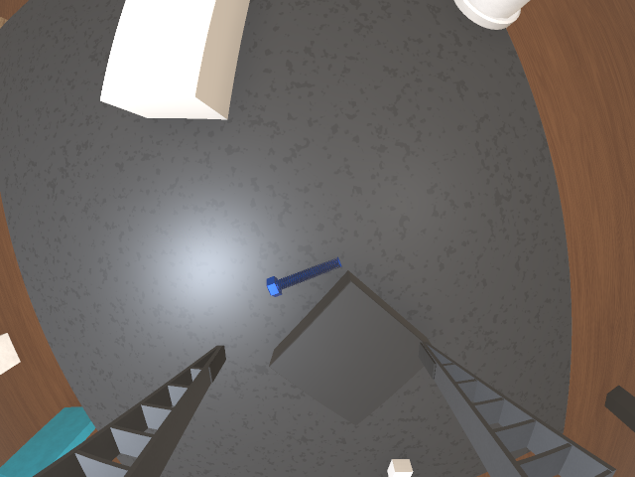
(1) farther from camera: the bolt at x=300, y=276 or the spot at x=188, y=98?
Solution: the bolt at x=300, y=276
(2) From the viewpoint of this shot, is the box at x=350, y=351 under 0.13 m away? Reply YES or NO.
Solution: NO
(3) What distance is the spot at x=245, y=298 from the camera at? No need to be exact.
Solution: 0.34 m
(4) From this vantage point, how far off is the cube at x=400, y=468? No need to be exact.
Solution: 0.36 m
